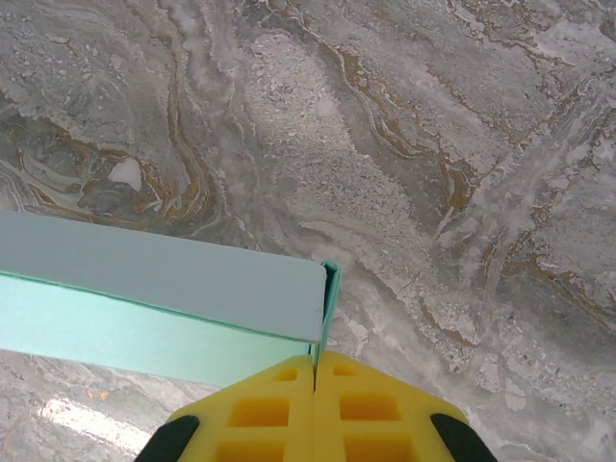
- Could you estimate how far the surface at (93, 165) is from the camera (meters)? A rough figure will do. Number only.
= 0.23
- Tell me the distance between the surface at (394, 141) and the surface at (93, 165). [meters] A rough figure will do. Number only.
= 0.18
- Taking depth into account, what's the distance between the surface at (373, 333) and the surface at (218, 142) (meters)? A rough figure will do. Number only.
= 0.15
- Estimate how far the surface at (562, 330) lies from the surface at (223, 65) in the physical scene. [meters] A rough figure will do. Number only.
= 0.26
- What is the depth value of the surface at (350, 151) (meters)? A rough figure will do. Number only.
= 0.23
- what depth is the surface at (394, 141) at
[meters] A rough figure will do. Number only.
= 0.23
